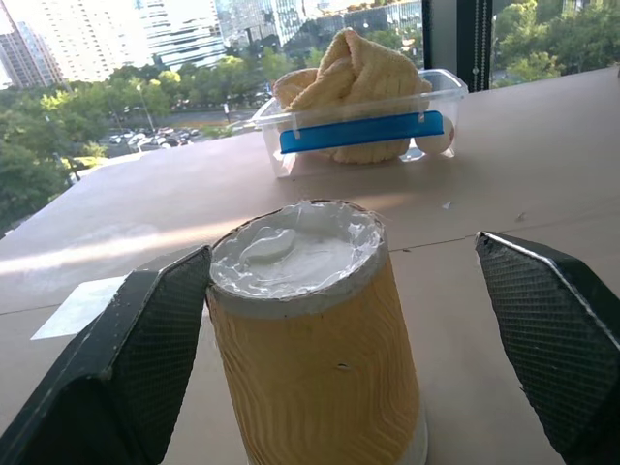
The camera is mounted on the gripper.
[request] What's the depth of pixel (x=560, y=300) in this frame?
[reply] 68 mm
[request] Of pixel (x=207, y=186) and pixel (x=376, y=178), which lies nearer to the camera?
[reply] Pixel (x=376, y=178)
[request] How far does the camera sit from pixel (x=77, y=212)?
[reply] 480 mm
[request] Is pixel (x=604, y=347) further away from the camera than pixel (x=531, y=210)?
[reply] Nope
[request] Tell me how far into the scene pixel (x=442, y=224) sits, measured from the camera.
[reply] 289 mm
